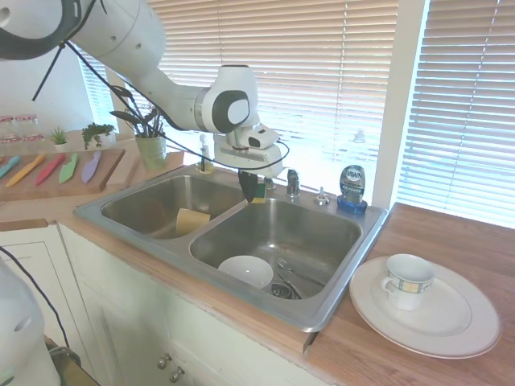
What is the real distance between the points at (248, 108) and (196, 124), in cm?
11.4
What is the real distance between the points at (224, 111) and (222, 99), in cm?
2.3
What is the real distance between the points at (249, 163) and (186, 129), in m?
0.175
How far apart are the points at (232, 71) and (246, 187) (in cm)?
30.0
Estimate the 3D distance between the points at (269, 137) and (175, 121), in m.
0.213
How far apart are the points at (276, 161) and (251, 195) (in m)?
0.142
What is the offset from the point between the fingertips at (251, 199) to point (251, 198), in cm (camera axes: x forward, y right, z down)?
-1.9, 0.0, -0.3
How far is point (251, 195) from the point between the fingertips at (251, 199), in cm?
2.8
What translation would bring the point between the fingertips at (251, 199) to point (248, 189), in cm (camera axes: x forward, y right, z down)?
-2.7, -0.8, -2.6
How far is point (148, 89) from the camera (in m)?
0.599
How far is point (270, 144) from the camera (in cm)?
72.2
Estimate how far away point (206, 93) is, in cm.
63.1
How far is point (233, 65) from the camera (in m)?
0.668
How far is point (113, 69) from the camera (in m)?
0.470
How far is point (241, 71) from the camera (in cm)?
66.5
